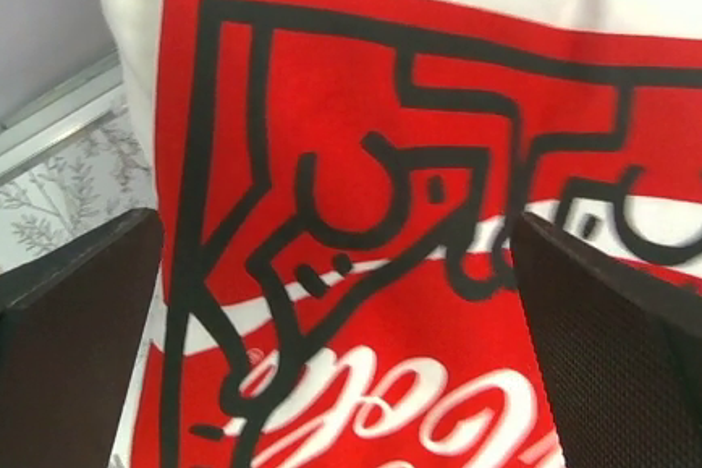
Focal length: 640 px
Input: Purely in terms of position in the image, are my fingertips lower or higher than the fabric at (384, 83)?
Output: Lower.
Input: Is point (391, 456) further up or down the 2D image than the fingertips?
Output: Down.
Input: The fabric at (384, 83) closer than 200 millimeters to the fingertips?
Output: Yes.
